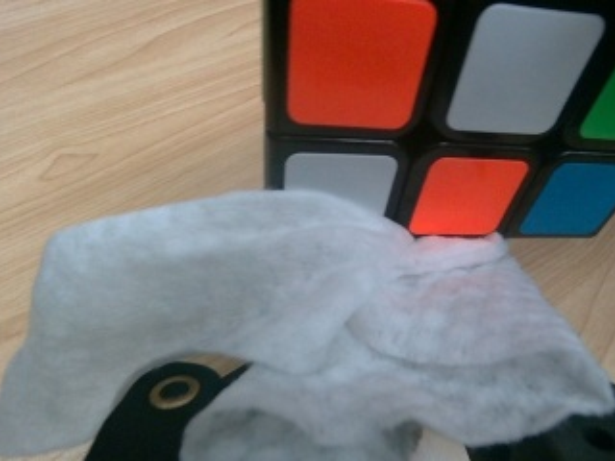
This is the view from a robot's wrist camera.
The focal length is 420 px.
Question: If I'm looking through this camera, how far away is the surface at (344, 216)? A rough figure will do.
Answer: 8 centimetres

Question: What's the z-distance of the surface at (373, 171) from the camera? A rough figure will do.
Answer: 7 centimetres

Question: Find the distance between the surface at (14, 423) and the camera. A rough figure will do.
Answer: 9 centimetres

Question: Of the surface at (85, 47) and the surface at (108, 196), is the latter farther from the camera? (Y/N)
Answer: N

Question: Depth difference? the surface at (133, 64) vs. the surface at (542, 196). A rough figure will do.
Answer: 13 centimetres

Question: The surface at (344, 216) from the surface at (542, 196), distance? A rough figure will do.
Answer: 4 centimetres

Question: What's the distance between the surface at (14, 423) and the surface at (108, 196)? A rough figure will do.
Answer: 9 centimetres

